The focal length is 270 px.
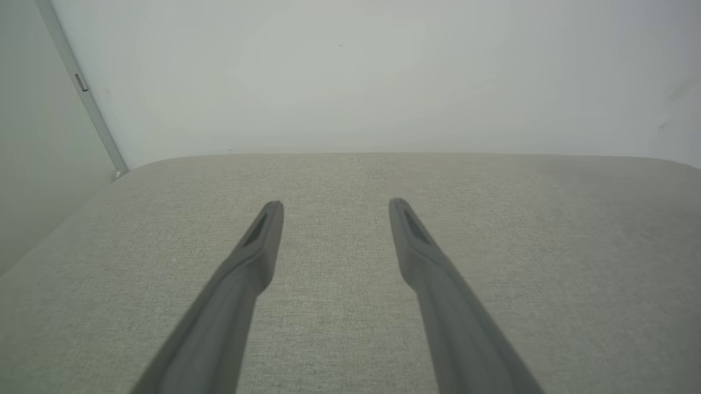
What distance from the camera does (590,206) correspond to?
336 millimetres

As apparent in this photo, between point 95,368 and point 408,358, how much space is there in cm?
22.6

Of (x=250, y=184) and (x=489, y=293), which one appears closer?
(x=489, y=293)

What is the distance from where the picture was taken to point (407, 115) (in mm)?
612

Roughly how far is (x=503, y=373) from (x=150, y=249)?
32.8 centimetres

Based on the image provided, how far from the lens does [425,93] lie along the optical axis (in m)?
0.587

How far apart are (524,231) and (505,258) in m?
0.056

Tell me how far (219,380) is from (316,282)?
189 mm

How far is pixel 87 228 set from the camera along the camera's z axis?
311 mm

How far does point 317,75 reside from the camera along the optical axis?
0.563 m

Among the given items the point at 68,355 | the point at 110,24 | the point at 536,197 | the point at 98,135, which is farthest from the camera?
the point at 98,135

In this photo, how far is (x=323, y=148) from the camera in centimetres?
65.3

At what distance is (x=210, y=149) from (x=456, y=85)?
595 mm

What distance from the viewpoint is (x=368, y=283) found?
0.789 ft

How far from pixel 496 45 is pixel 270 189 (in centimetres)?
52.8

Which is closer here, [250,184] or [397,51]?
[250,184]

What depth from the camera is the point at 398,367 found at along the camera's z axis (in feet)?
0.617

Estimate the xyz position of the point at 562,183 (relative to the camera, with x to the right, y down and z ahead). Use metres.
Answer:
(0.313, -0.007, 0.385)

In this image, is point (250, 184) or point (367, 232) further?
point (250, 184)

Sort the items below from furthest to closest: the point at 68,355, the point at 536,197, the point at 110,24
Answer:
the point at 110,24 > the point at 536,197 > the point at 68,355

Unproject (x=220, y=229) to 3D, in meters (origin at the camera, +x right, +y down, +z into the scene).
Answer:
(-0.143, 0.046, 0.298)

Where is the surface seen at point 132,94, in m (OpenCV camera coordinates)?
(-0.480, -0.209, 0.580)

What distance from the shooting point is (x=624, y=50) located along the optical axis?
0.541m
